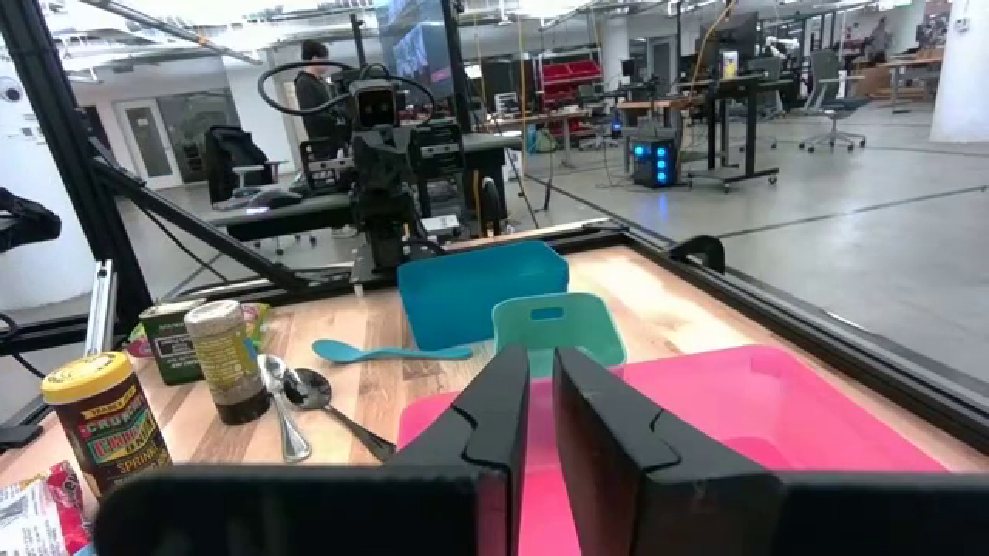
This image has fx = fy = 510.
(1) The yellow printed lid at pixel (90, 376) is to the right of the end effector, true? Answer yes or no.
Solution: No.
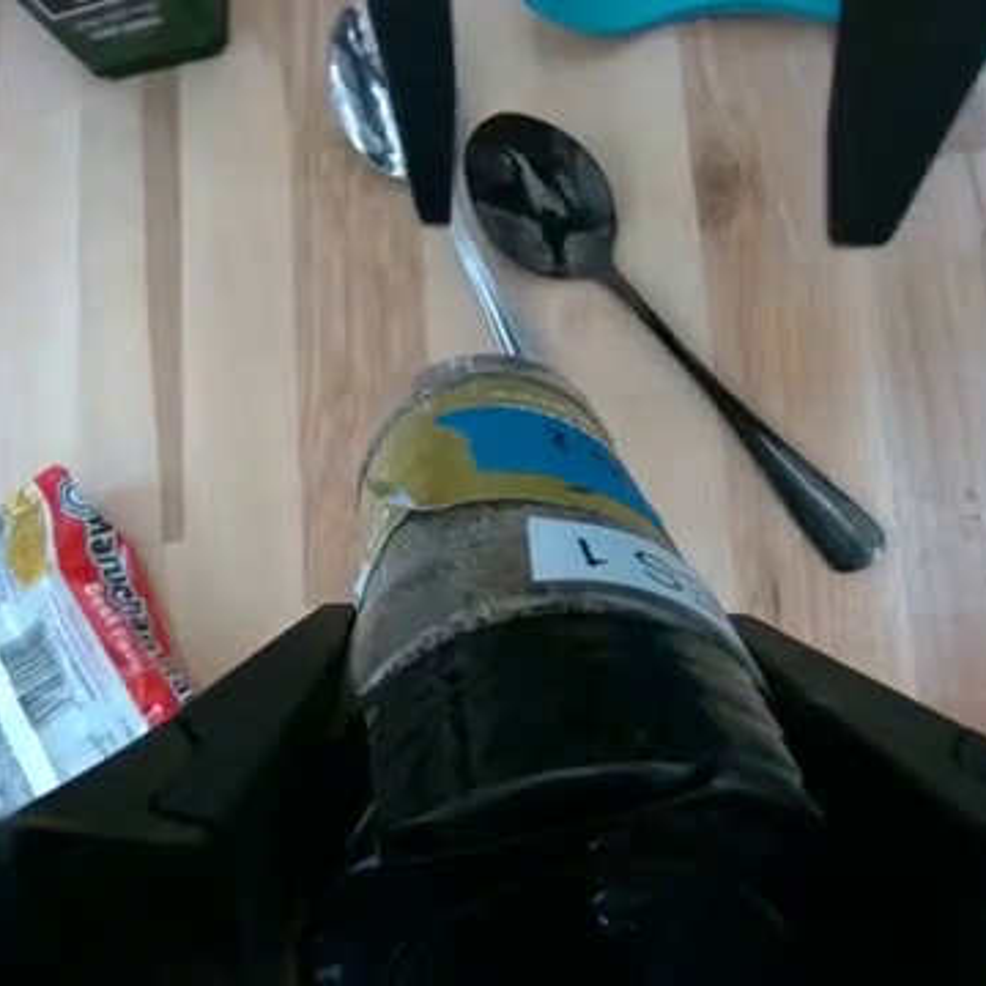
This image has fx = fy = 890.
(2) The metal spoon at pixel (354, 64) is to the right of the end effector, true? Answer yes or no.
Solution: No.
